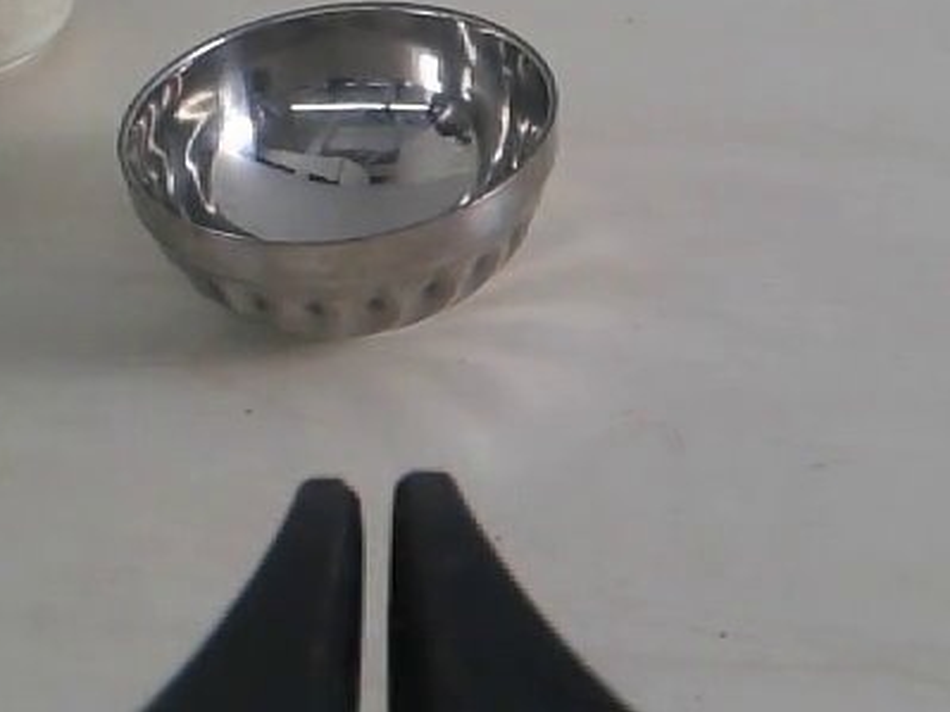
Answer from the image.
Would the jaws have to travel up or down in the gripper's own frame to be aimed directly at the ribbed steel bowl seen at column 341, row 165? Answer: Down.
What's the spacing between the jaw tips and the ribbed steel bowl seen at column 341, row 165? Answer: Approximately 269 millimetres.
